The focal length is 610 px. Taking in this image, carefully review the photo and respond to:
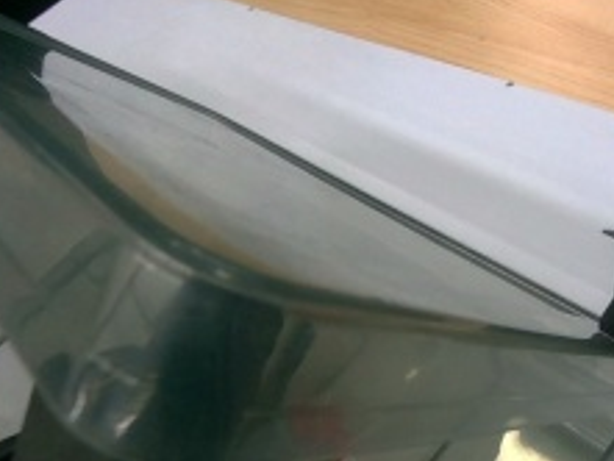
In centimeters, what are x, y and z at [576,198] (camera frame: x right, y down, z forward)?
(10.1, -1.2, 21.4)

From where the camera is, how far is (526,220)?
8.59 inches

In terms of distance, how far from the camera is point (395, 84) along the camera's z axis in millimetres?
300

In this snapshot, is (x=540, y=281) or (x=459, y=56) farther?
(x=459, y=56)

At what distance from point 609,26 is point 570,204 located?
0.453ft

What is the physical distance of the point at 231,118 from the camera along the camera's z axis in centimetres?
33.7

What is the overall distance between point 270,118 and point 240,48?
0.260 feet

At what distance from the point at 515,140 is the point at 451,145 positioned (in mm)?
28

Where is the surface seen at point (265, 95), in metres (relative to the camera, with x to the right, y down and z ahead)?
(-0.020, -0.072, 0.339)

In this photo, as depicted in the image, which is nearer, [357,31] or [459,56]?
[459,56]

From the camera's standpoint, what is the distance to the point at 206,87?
0.367 meters

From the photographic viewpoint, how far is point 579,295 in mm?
190

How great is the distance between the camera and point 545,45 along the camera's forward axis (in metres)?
0.306

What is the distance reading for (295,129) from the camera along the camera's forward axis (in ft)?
1.016

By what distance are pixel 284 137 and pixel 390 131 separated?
5.6 centimetres

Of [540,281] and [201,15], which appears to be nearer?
[540,281]

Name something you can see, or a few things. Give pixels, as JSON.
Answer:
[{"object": "lid", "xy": [245, 309]}]

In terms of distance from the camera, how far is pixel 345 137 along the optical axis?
0.290 metres
